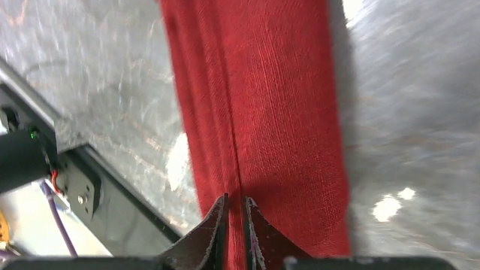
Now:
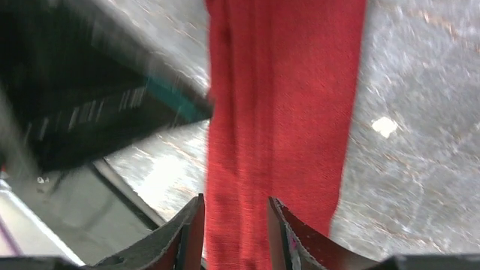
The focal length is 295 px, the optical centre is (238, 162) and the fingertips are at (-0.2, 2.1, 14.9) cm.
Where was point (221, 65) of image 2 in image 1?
[177, 58]
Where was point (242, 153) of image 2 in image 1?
[209, 155]
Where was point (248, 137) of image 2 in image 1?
[210, 135]
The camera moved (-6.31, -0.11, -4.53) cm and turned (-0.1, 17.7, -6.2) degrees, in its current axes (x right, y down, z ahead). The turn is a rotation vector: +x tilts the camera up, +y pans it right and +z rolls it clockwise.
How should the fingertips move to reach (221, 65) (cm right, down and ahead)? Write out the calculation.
Match in image 1: (177, 58)
Lens distortion: small
Corrected for the turn = (177, 58) rotated by (0.1, -17.7, 6.2) degrees = (86, 33)
Disparity in x = 86 - 221 = -135 px
Pixels from centre = 86 - 238 = -152 px
Depth = (focal length * move right - pixels from centre * move ahead) / disparity = (295 * (-6.31) - (-152) * (-4.53)) / (-135) = (-1861.45 - 688.56) / (-135) = -2550.01 / (-135) = 18.9 cm
Right of the camera = (x - centre x) * depth / focal length = (221 - 238) * 18.9 / 295 = -1.1 cm
Down from the camera = (y - centre y) * depth / focal length = (65 - 162) * 18.9 / 295 = -6.2 cm
From the fingertips = (right, down, depth) - fingertips = (-1.1, -6.2, 18.9) - (-0.2, 2.1, 14.9) = (-0.9, -8.3, 4.0) cm
Between the fingers? no
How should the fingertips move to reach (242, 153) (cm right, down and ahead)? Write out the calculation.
Match in image 1: (209, 155)
Lens distortion: small
Corrected for the turn = (209, 155) rotated by (0.1, -17.7, 6.2) degrees = (112, 145)
Disparity in x = 112 - 242 = -130 px
Pixels from centre = 112 - 238 = -126 px
Depth = (focal length * move right - pixels from centre * move ahead) / disparity = (295 * (-6.31) - (-126) * (-4.53)) / (-130) = (-1861.45 - 570.78) / (-130) = -2432.23 / (-130) = 18.7 cm
Right of the camera = (x - centre x) * depth / focal length = (242 - 238) * 18.7 / 295 = 0.3 cm
Down from the camera = (y - centre y) * depth / focal length = (153 - 162) * 18.7 / 295 = -0.6 cm
From the fingertips = (right, down, depth) - fingertips = (0.3, -0.6, 18.7) - (-0.2, 2.1, 14.9) = (0.5, -2.7, 3.8) cm
Between the fingers? no
